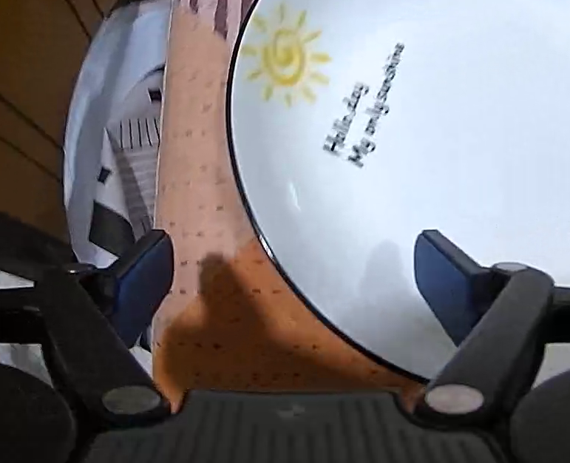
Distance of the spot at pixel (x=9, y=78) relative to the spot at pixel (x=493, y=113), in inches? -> ~14 inches
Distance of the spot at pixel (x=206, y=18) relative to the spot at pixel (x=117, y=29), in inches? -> ~14 inches
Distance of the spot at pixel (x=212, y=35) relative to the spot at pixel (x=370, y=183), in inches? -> ~4 inches
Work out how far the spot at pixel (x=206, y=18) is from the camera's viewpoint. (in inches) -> ~9 inches
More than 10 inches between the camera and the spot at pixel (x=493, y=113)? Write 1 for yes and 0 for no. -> 0
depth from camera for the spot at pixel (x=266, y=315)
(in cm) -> ~20 centimeters
